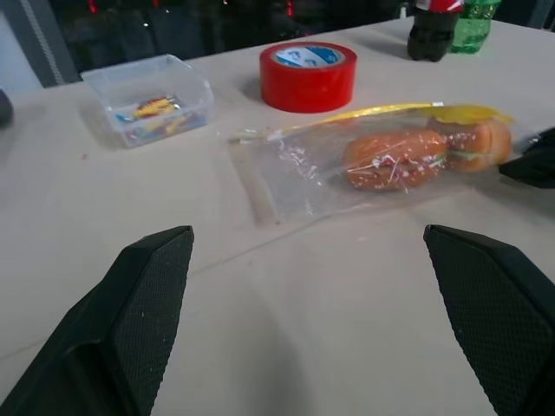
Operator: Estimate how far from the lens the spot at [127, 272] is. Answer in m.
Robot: 0.07 metres
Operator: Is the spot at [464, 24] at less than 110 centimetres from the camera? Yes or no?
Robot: Yes
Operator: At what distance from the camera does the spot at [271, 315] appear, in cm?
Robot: 18 centimetres
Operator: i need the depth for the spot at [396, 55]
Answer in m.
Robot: 0.51 metres
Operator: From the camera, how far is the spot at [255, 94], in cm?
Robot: 42 centimetres
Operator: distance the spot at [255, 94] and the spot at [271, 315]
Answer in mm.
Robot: 310 millimetres
